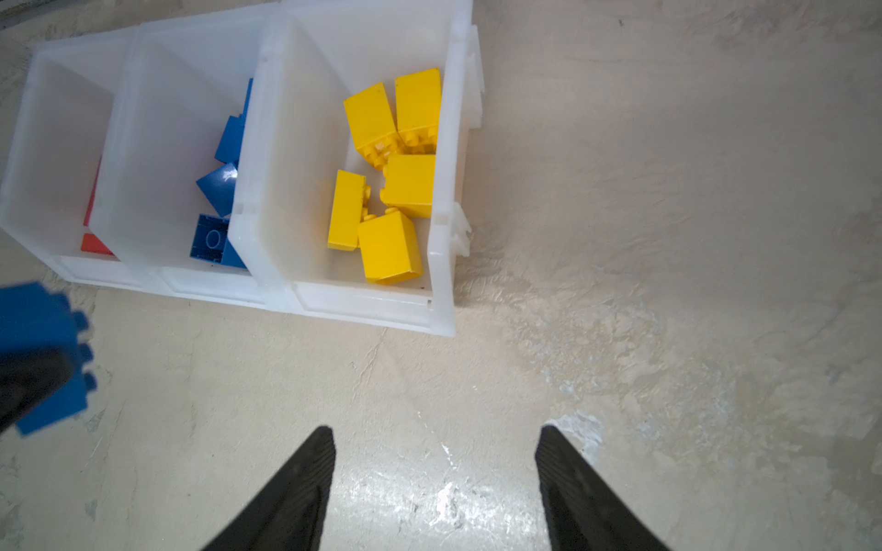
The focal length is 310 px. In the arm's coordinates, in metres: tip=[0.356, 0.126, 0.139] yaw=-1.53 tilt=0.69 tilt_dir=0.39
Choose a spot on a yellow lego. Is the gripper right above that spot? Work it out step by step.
Yellow lego: at (387, 234)
Going straight down, the gripper lands at: (481, 381)
Error right in the picture ~ -0.055 m
Error up in the picture ~ 0.091 m
Picture right, in the arm's axes = (cos(yaw), sin(yaw)) = (cos(-1.53), sin(-1.53)) = (0.041, -0.999)
Picture up, in the arm's axes = (-sin(yaw), cos(yaw)) = (0.999, 0.041)
Move = error right * picture right + error up * picture up = -0.055 * (0.041, -0.999) + 0.091 * (0.999, 0.041) = (0.089, 0.059) m
Goal = tip + move = (0.356, 0.126) + (0.089, 0.059) = (0.445, 0.185) m
Length of the move = sqrt(0.089**2 + 0.059**2) = 0.107 m
Lined up (within 0.02 m)? 0.107 >= 0.02, so no
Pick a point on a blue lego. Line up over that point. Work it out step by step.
Blue lego: at (212, 249)
Going straight down, the gripper lands at: (481, 381)
Error right in the picture ~ -0.198 m
Error up in the picture ~ 0.090 m
Picture right, in the arm's axes = (cos(yaw), sin(yaw)) = (cos(-1.53), sin(-1.53)) = (0.041, -0.999)
Picture up, in the arm's axes = (-sin(yaw), cos(yaw)) = (0.999, 0.041)
Move = error right * picture right + error up * picture up = -0.198 * (0.041, -0.999) + 0.090 * (0.999, 0.041) = (0.082, 0.201) m
Goal = tip + move = (0.356, 0.126) + (0.082, 0.201) = (0.438, 0.327) m
Length of the move = sqrt(0.082**2 + 0.201**2) = 0.217 m
Already lined up (within 0.02 m)? 0.217 >= 0.02, so no
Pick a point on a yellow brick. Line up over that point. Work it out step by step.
Yellow brick: at (350, 192)
Going straight down, the gripper lands at: (481, 381)
Error right in the picture ~ -0.083 m
Error up in the picture ~ 0.121 m
Picture right, in the arm's axes = (cos(yaw), sin(yaw)) = (cos(-1.53), sin(-1.53)) = (0.041, -0.999)
Picture up, in the arm's axes = (-sin(yaw), cos(yaw)) = (0.999, 0.041)
Move = error right * picture right + error up * picture up = -0.083 * (0.041, -0.999) + 0.121 * (0.999, 0.041) = (0.117, 0.088) m
Goal = tip + move = (0.356, 0.126) + (0.117, 0.088) = (0.473, 0.214) m
Length of the move = sqrt(0.117**2 + 0.088**2) = 0.146 m
Already lined up (within 0.02 m)? 0.146 >= 0.02, so no
